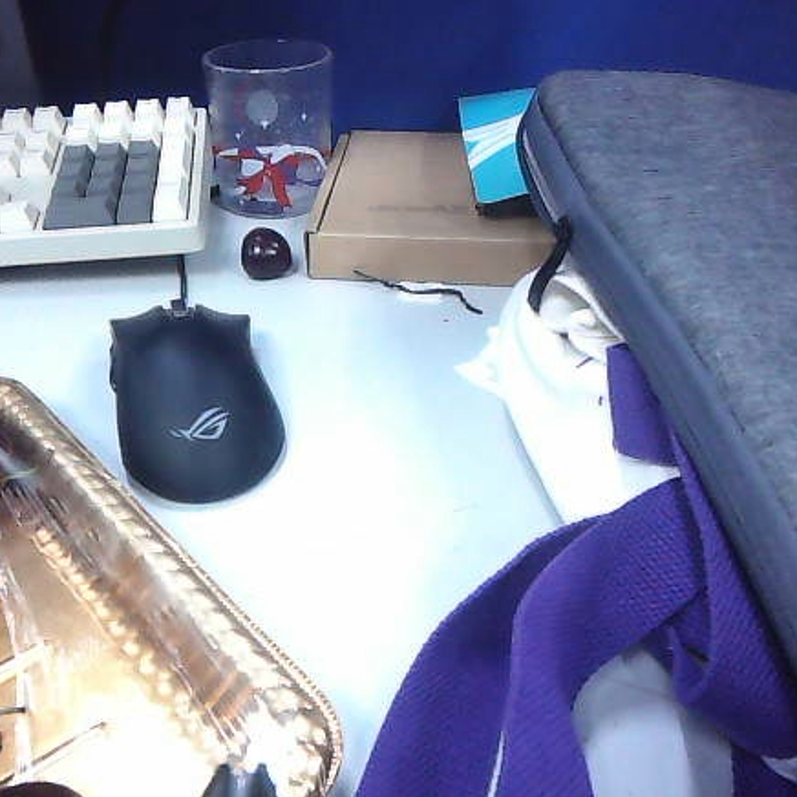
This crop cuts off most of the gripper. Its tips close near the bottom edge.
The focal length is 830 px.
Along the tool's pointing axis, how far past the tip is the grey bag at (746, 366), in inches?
5.5 in in the pointing direction.
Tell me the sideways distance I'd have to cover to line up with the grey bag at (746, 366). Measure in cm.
Maybe 12.1 cm right.
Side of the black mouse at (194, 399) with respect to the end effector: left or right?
Left, as far as I can tell.
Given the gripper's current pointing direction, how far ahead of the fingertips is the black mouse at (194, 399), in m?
0.214 m.
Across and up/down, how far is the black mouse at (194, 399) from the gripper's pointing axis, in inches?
Shift 1.7 in left and 2.8 in down.
